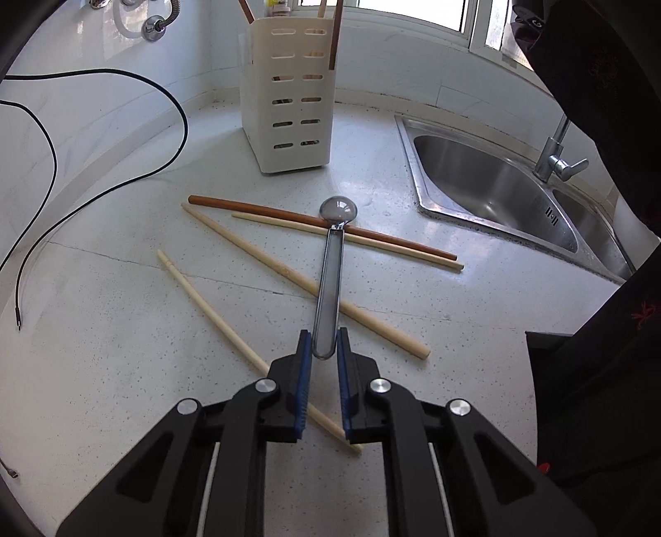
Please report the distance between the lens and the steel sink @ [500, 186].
47.7 centimetres

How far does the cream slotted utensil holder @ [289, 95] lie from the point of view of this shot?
18.6 centimetres

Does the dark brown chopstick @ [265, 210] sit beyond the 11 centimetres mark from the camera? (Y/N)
Y

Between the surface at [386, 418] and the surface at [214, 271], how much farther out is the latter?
10.1 centimetres

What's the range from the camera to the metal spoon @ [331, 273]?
16.6 centimetres

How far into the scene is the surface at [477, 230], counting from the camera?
22.3 centimetres

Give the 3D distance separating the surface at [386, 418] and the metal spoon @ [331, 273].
11.0 centimetres

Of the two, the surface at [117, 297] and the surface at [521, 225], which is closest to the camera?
the surface at [117, 297]

